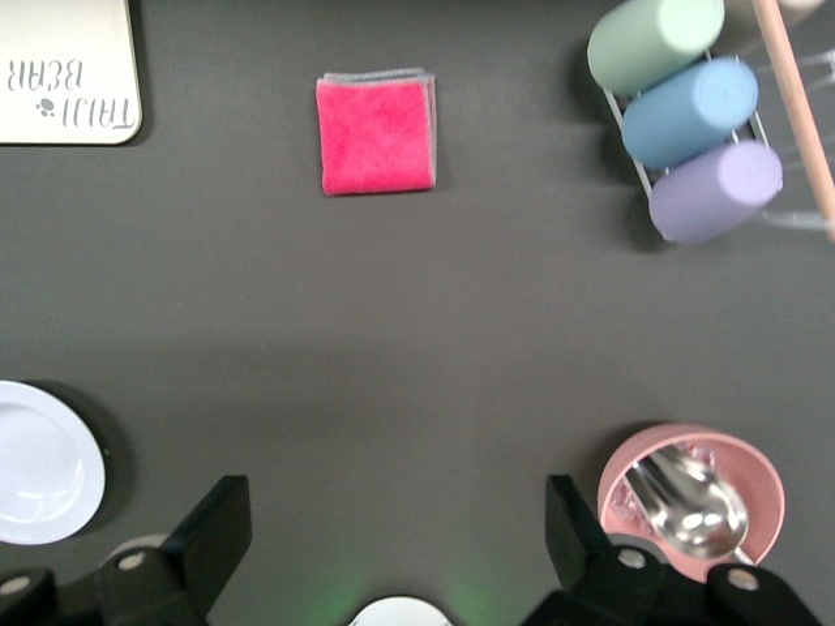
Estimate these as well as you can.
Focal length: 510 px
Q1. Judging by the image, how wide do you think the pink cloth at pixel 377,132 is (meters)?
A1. 0.118 meters

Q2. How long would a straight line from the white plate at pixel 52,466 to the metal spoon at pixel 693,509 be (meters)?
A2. 0.779 meters

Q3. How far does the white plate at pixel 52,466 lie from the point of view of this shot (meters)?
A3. 0.637 meters

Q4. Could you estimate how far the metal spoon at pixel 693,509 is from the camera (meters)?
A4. 0.561 meters

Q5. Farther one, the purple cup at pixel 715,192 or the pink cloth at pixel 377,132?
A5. the pink cloth

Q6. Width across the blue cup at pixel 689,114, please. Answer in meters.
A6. 0.067 meters

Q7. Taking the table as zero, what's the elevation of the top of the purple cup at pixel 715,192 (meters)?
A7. 0.155 meters

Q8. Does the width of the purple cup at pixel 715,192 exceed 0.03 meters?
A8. yes

